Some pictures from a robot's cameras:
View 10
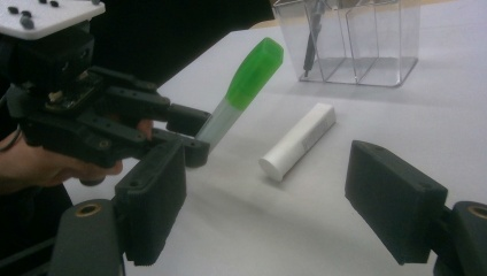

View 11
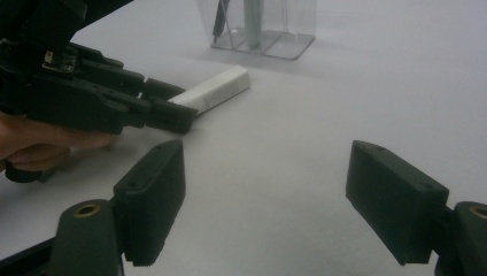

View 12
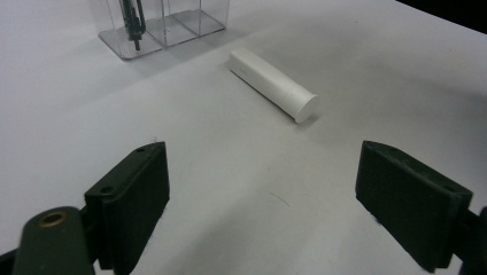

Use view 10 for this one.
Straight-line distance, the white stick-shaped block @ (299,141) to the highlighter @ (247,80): 10 centimetres.
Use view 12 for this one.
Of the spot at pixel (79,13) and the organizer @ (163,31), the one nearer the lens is the organizer @ (163,31).
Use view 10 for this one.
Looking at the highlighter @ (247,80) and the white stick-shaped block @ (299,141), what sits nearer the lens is the highlighter.
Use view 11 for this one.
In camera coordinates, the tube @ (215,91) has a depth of 23 centimetres.
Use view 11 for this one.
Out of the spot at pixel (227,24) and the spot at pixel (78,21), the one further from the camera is the spot at pixel (227,24).
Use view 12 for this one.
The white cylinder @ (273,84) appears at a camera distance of 20 centimetres.
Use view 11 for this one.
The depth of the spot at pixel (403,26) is 28 centimetres.
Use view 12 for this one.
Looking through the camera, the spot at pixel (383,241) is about 15 centimetres away.
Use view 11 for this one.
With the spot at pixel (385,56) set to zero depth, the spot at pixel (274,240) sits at -10 centimetres.
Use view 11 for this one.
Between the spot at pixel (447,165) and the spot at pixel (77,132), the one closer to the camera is the spot at pixel (447,165).
